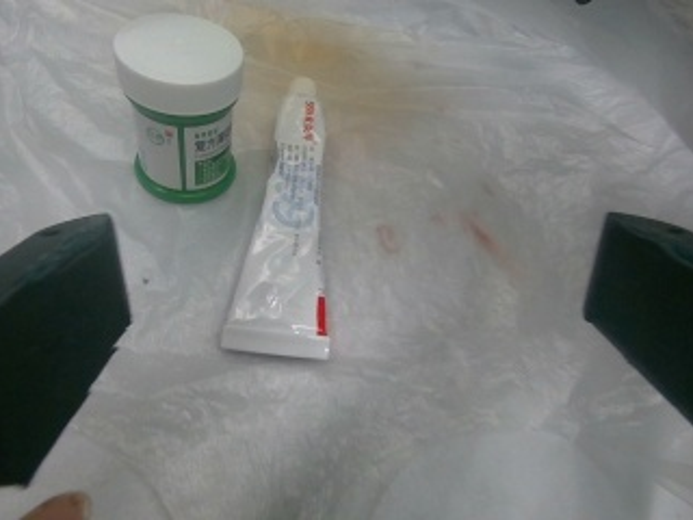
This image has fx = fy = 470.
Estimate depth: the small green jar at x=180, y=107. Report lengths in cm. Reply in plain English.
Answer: The camera is separated from the small green jar at x=180, y=107 by 14.5 cm.
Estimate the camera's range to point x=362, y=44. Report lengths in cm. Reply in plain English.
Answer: The picture puts point x=362, y=44 at a depth of 26.7 cm.
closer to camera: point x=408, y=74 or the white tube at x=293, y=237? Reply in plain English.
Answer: Point x=408, y=74 and the white tube at x=293, y=237 differ in depth, and the closer of them is the white tube at x=293, y=237.
